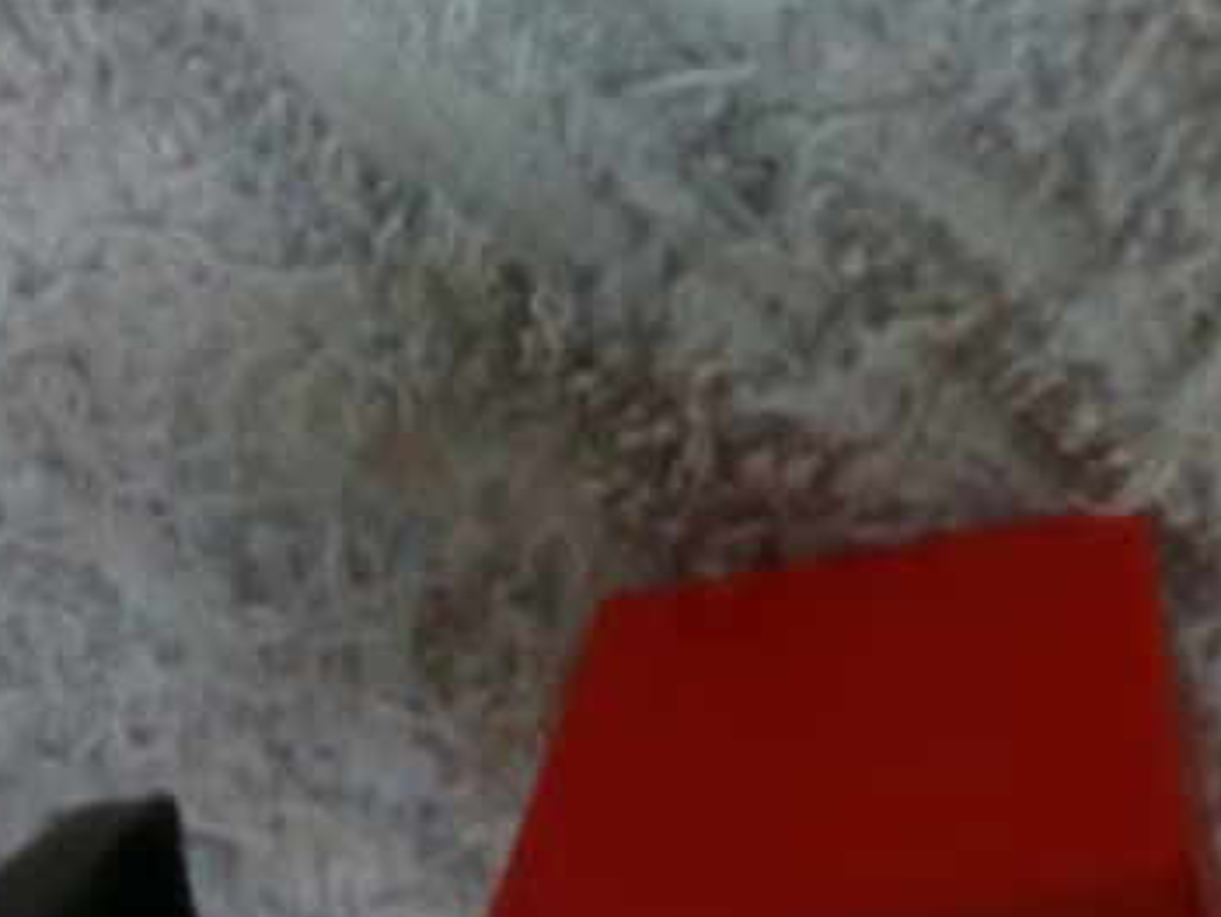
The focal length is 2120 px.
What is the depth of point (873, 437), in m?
0.146
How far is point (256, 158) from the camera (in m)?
0.140
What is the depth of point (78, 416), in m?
0.150
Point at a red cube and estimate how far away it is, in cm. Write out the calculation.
Position in the image: (863, 821)
Edges: (535, 794), (1194, 794)
Apparent size = 1194 - 535 = 659 px
Real size ~ 3.7 cm
Distance from the camera = focal length * real size / apparent size = 2120 * 3.7 / 659 = 11.9 cm
